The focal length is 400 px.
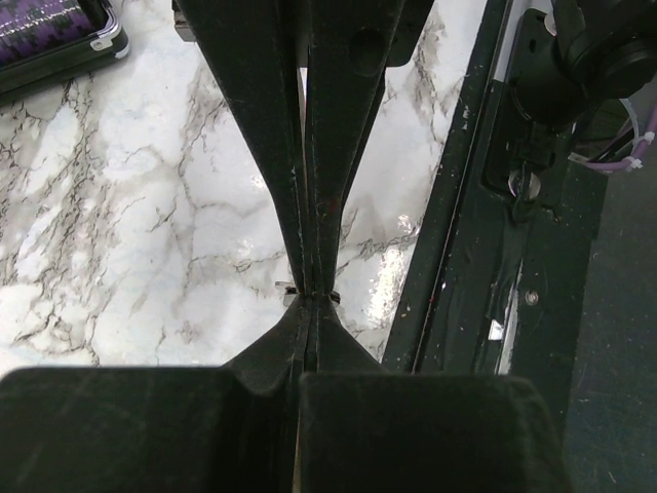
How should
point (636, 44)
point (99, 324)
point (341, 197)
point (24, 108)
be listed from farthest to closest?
1. point (24, 108)
2. point (99, 324)
3. point (636, 44)
4. point (341, 197)

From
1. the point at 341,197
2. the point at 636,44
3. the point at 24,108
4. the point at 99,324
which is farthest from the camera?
the point at 24,108

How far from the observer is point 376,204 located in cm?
33.1

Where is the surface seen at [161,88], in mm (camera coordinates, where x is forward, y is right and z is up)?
(327, -139, 133)

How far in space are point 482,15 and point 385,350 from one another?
337 mm

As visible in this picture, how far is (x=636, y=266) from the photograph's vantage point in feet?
1.15

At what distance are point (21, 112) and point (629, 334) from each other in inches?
20.56

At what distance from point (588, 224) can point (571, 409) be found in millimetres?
158

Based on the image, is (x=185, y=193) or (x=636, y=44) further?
(x=185, y=193)

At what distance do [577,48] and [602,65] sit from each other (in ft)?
0.06

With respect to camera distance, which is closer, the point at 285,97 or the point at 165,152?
the point at 285,97

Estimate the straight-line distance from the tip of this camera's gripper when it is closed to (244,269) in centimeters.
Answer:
16.6

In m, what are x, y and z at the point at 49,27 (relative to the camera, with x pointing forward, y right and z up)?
(0.282, -0.200, 0.159)

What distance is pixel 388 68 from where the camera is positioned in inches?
14.28

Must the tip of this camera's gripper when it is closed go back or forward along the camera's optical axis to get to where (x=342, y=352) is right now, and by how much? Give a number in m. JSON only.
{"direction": "back", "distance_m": 0.060}

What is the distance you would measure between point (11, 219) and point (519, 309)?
39.4 centimetres

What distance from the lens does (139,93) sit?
0.32 meters

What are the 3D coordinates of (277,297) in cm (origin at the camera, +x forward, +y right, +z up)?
(30.3, -4.0, -3.5)

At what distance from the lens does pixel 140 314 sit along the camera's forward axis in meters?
0.29

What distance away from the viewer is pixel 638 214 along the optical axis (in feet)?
1.19

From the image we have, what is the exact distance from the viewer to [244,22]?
0.08 metres

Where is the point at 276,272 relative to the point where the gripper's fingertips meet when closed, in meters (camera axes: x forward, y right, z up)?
(0.158, -0.035, 0.002)

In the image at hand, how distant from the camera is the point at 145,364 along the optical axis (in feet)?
0.92

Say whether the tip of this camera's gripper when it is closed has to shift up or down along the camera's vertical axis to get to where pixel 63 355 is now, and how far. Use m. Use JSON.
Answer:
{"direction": "down", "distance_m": 0.053}

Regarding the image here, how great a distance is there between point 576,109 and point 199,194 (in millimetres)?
309

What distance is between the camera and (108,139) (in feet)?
1.02

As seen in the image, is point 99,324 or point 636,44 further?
point 99,324
